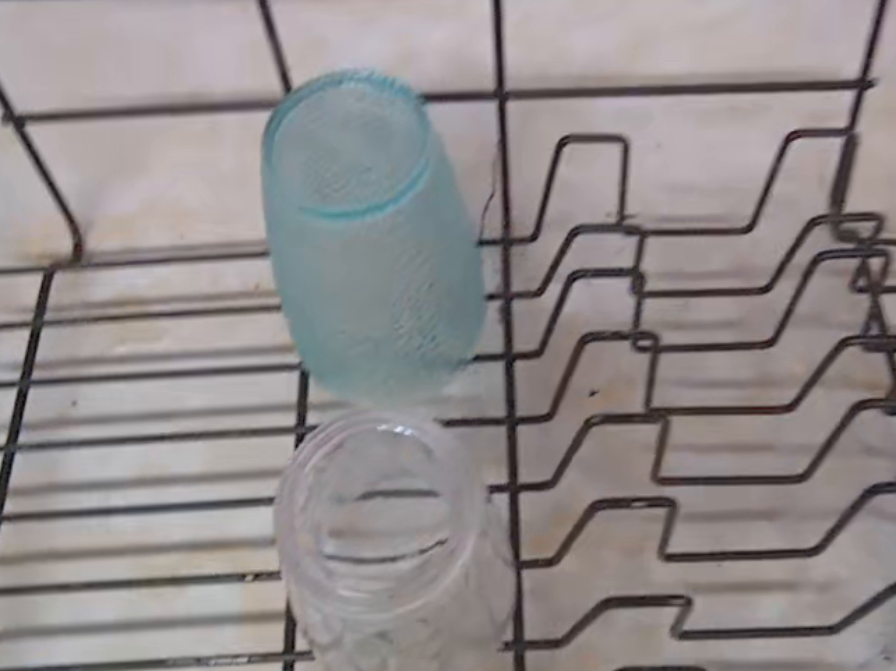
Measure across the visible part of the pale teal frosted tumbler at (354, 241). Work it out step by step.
Physical span ≈ 6.4 cm
Edge pixels: (271, 257), (471, 219)
Span in the image = √((471 − 271)² + (257 − 219)²) = 204 px
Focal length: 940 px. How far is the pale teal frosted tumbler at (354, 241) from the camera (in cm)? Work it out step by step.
Distance from the camera = focal length × physical span / span in the image = 940 × 6.4 / 204 = 29.5 cm
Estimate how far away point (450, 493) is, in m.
0.26
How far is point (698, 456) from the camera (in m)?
0.36
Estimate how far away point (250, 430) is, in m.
0.37
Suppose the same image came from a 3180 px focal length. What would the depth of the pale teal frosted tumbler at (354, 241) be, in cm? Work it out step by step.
Distance from the camera = focal length × physical span / span in the image = 3180 × 6.4 / 204 = 99.8 cm
